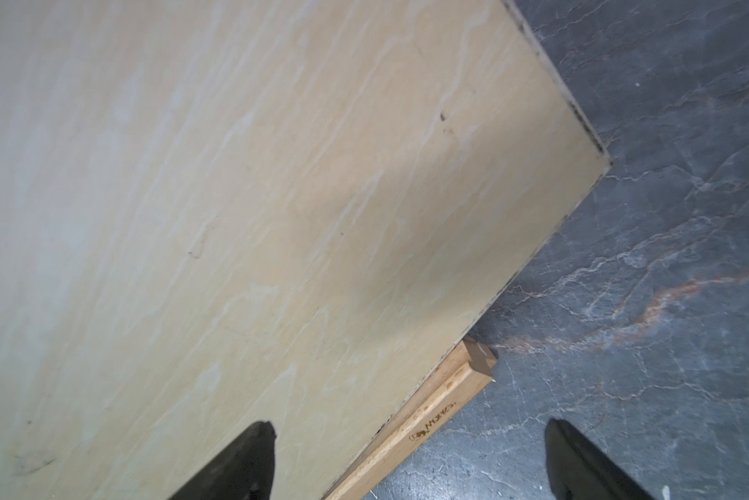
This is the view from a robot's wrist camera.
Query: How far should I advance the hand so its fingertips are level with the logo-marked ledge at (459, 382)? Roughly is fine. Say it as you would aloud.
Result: Fifty-eight millimetres.
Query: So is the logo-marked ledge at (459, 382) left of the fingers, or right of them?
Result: Right.
